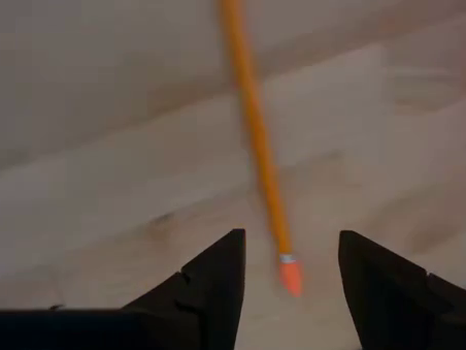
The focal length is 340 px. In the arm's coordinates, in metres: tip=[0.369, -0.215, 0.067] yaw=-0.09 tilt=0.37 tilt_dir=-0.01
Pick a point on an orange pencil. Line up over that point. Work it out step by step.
Orange pencil: at (255, 134)
Where the gripper would land: (235, 185)
Error right in the image ≈ 0.011 m
Error up in the image ≈ 0.026 m
Image right, in the arm's axes = (cos(yaw), sin(yaw)) = (cos(-0.09), sin(-0.09)) = (0.996, -0.090)
Image up, in the arm's axes = (-sin(yaw), cos(yaw)) = (0.090, 0.996)
Move = error right × image right + error up × image up = 0.011 × (0.996, -0.090) + 0.026 × (0.090, 0.996) = (0.013, 0.025) m
Target = tip + move = (0.369, -0.215) + (0.013, 0.025) = (0.382, -0.190) m
Distance to move = √(0.013² + 0.025²) = 0.028 m
Lined up to begin with (within 0.02 m)? 0.028 ≥ 0.02, so no
